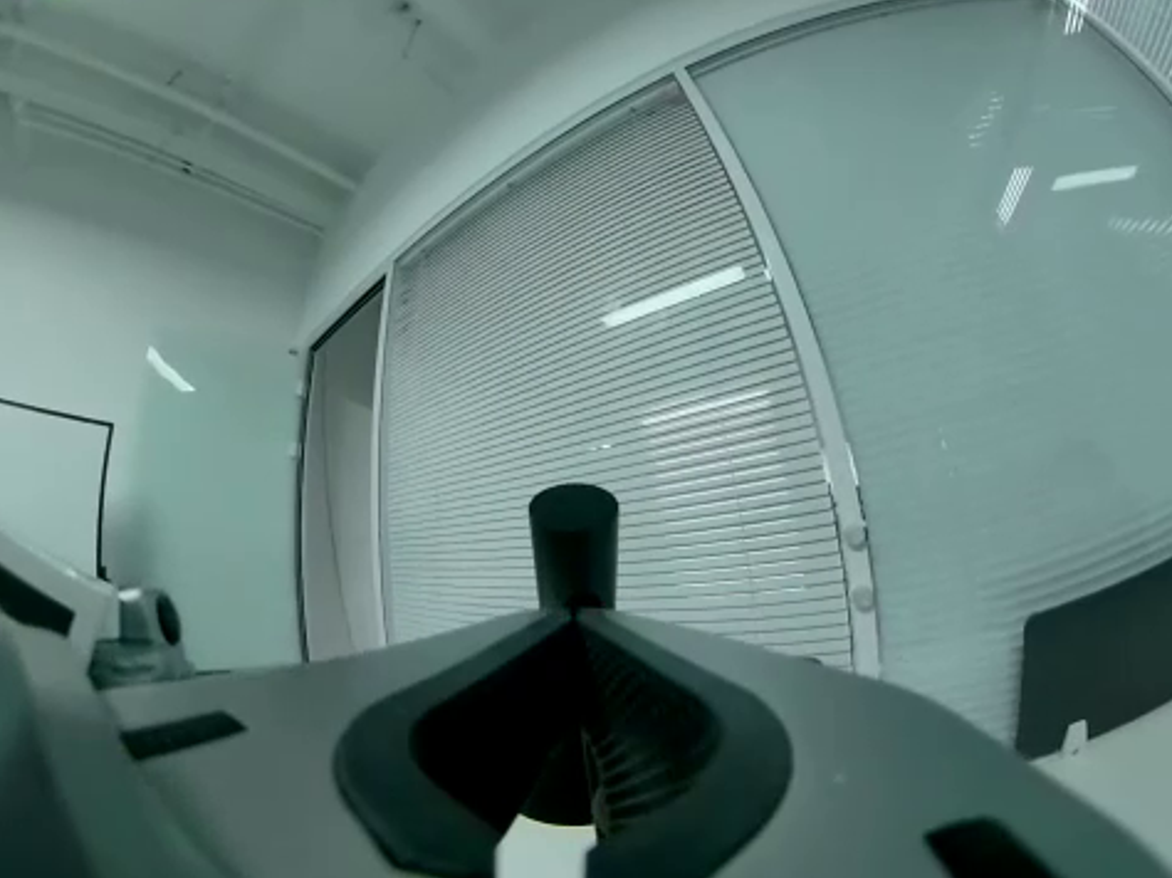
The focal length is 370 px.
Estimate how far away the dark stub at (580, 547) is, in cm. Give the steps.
Real size: about 3.7 cm
Opposite edges: (532, 547), (616, 547)
Size in the image = 616 - 532 = 84 px
Depth = focal length * real size / size in the image = 370 * 3.7 / 84 = 16.3 cm
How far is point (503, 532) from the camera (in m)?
0.86
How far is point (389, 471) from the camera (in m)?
1.15
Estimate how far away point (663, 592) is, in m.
0.64
